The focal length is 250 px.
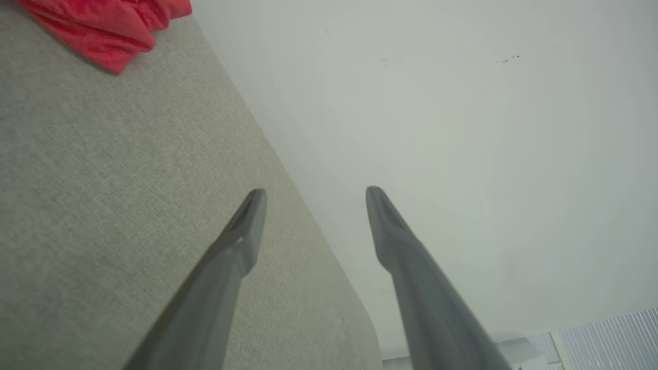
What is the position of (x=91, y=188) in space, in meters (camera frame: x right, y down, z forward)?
(-0.142, 0.007, 0.146)

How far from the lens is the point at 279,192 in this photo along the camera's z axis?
37.0 cm

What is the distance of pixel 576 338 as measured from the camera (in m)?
1.01

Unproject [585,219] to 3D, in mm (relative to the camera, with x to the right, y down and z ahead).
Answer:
(783, 132, 730)

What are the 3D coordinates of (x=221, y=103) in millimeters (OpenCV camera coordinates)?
(-131, -90, 307)

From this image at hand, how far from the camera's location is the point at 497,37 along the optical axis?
50.1 centimetres

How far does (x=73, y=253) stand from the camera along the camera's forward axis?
0.422 ft

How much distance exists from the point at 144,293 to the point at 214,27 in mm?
540

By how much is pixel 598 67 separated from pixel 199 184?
79.9cm

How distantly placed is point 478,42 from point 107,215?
64.5 cm

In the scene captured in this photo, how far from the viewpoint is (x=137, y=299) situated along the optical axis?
0.493ft

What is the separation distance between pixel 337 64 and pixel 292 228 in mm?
371

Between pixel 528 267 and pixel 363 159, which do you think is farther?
pixel 528 267

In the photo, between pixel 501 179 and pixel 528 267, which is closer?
pixel 501 179

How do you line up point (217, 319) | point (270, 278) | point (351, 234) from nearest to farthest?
point (217, 319)
point (270, 278)
point (351, 234)

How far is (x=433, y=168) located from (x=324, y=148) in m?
0.29

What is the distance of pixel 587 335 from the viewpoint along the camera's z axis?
1.00 metres

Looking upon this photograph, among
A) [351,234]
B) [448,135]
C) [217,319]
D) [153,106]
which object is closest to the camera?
[217,319]

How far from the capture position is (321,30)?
20.12 inches

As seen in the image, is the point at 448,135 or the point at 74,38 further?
the point at 448,135

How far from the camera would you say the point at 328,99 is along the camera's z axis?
584mm

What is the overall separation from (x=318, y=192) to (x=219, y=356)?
2.155ft

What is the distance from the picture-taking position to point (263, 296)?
10.07 inches
